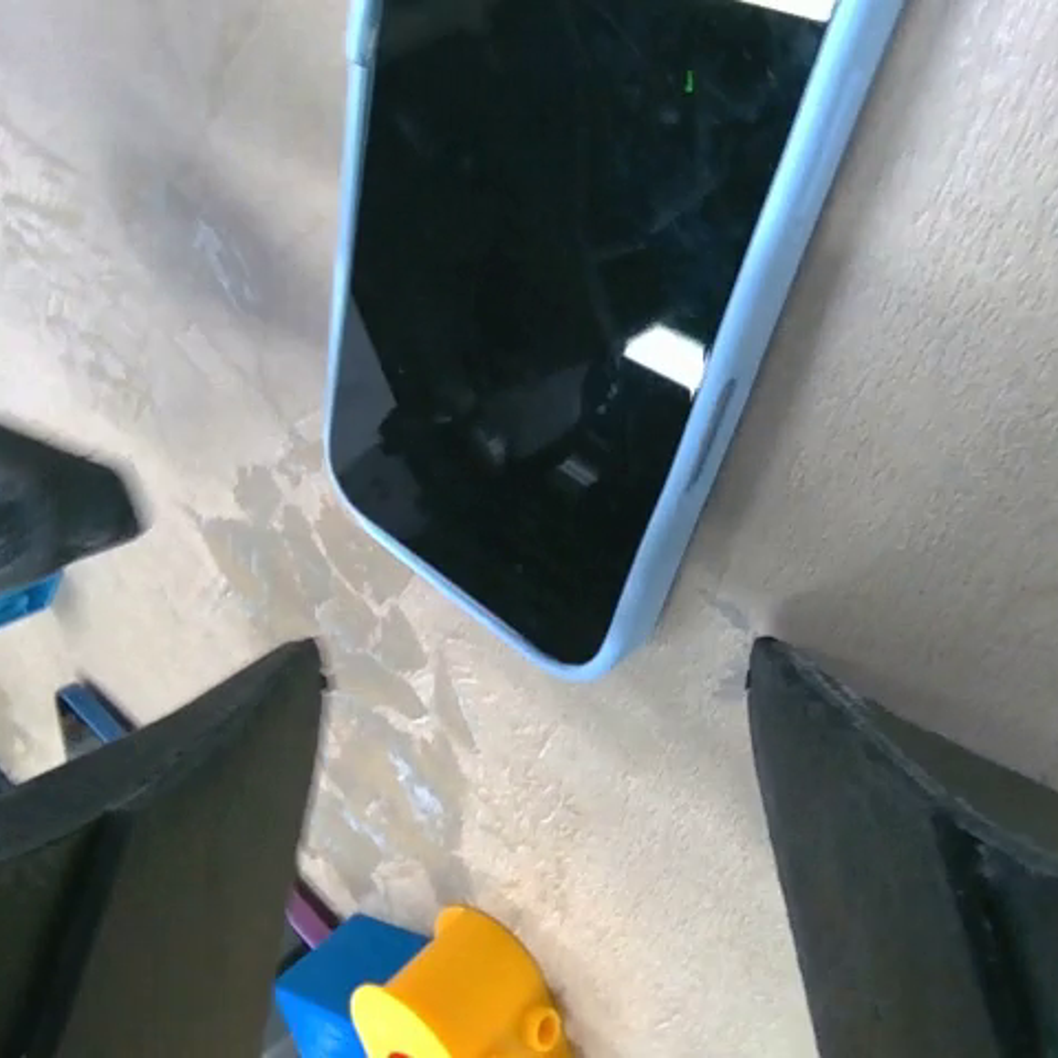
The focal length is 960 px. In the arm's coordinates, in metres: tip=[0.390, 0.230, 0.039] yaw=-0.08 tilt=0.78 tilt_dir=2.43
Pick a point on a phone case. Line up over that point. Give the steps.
Phone case: at (726, 386)
Going straight down, the gripper lands at: (588, 671)
Error right in the picture ≈ 0.022 m
Error up in the picture ≈ 0.052 m
Picture right, in the arm's axes = (cos(yaw), sin(yaw)) = (cos(-0.08), sin(-0.08)) = (0.997, -0.080)
Picture up, in the arm's axes = (-sin(yaw), cos(yaw)) = (0.080, 0.997)
Move = error right × picture right + error up × picture up = 0.022 × (0.997, -0.080) + 0.052 × (0.080, 0.997) = (0.026, 0.050) m
Goal = tip + move = (0.390, 0.230) + (0.026, 0.050) = (0.416, 0.280) m
Length of the move = √(0.026² + 0.050²) = 0.056 m
Lined up before moving (within 0.02 m)? 0.056 ≥ 0.02, so no
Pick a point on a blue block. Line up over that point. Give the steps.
Blue block: at (369, 948)
Going straight down, the gripper lands at: (588, 671)
Error right in the picture ≈ -0.082 m
Error up in the picture ≈ -0.124 m
Picture right, in the arm's axes = (cos(yaw), sin(yaw)) = (cos(-0.08), sin(-0.08)) = (0.997, -0.080)
Picture up, in the arm's axes = (-sin(yaw), cos(yaw)) = (0.080, 0.997)
Move = error right × picture right + error up × picture up = -0.082 × (0.997, -0.080) + (-0.124) × (0.080, 0.997) = (-0.092, -0.117) m
Goal = tip + move = (0.390, 0.230) + (-0.092, -0.117) = (0.298, 0.113) m
Length of the move = √((-0.092)² + (-0.117)²) = 0.149 m
Lined up before moving (within 0.02 m)? 0.149 ≥ 0.02, so no
